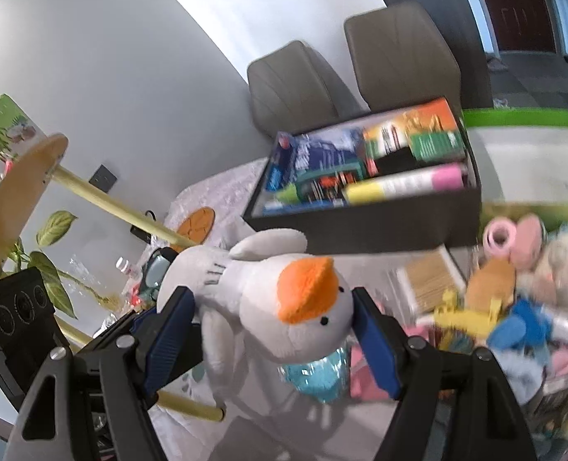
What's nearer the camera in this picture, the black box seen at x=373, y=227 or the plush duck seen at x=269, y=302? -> the plush duck
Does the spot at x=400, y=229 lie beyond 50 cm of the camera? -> no
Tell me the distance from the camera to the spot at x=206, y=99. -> 108.3 cm
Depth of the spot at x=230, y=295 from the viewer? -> 11.0 cm
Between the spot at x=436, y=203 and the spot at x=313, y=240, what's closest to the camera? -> the spot at x=436, y=203
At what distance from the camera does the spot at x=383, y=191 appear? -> 26.7 cm
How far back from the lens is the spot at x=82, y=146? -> 62.6 cm
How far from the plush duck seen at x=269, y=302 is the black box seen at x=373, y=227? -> 25.7 cm
